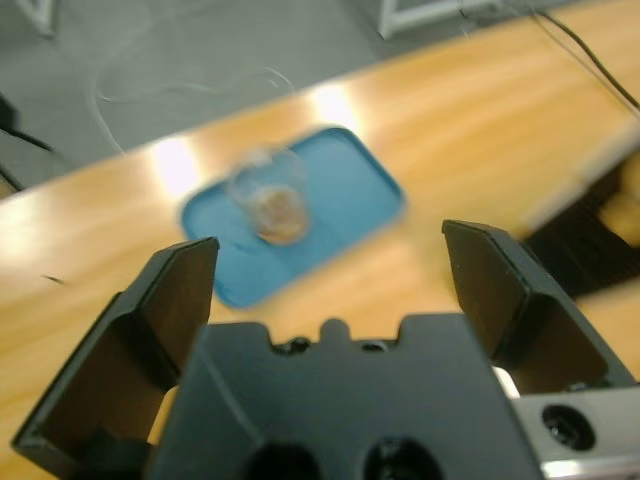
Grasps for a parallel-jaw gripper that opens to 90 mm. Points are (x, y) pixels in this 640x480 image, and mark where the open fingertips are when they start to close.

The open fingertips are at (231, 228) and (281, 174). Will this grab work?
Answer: No

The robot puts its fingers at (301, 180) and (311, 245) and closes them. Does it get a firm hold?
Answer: No

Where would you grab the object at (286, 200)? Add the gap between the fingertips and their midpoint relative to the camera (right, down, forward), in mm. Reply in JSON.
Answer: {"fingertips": [[268, 253], [288, 184]], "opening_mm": 87, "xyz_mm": [-52, -46, 325]}

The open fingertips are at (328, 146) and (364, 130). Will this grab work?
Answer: Yes

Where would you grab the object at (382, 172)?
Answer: [[352, 159], [367, 138]]

